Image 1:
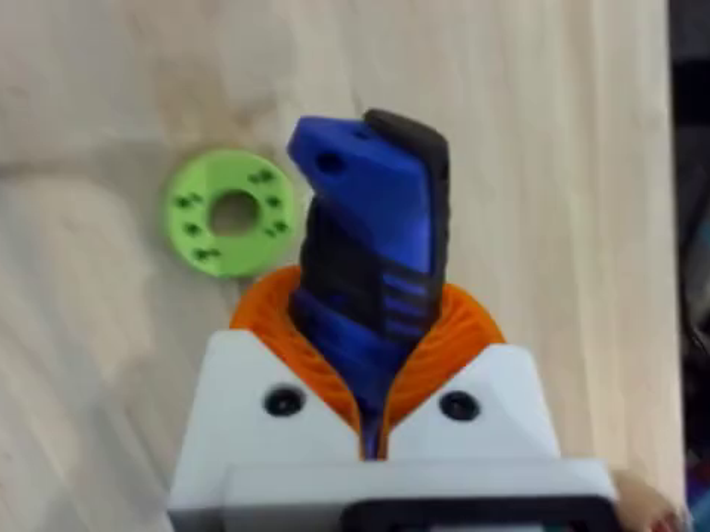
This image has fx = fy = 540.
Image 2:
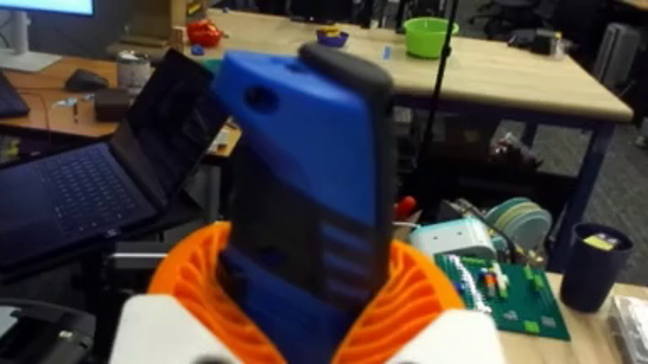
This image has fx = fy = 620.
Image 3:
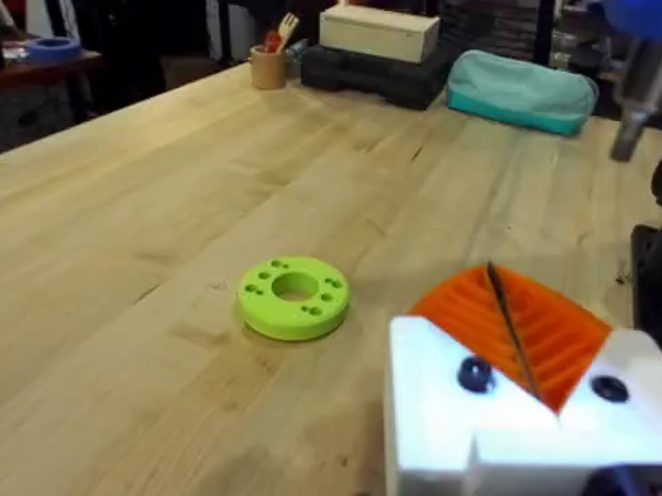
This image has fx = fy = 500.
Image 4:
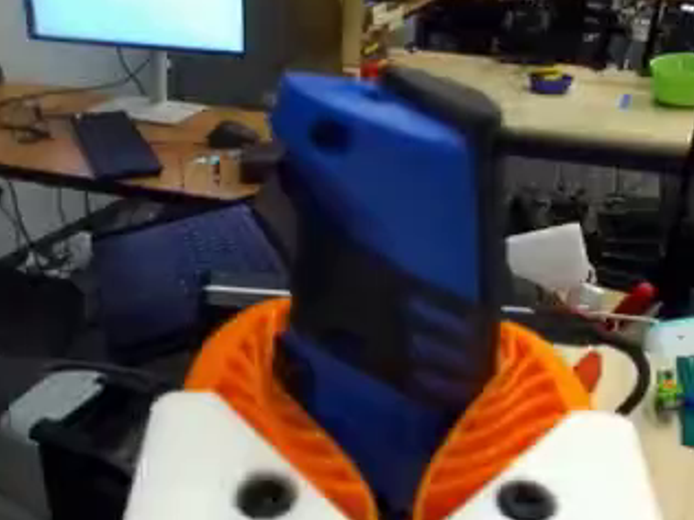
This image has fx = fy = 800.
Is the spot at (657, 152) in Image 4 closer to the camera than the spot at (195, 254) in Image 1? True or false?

False

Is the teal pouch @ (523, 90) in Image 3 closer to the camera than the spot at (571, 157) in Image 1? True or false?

False

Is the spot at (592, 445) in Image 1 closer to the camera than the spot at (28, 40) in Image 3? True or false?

True

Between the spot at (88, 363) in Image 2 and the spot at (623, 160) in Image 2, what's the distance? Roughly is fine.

163 inches

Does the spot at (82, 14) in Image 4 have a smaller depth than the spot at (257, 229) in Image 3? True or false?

False

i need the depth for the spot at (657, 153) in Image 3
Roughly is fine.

32 inches

